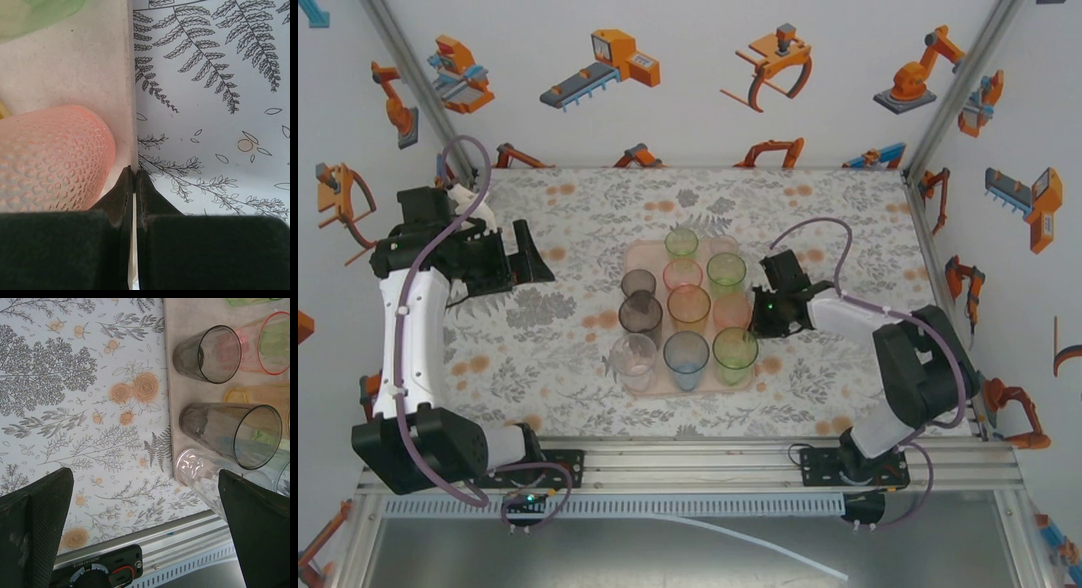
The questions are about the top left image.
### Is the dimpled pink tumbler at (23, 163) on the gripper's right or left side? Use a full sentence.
Relative to the gripper, the dimpled pink tumbler at (23, 163) is on the left.

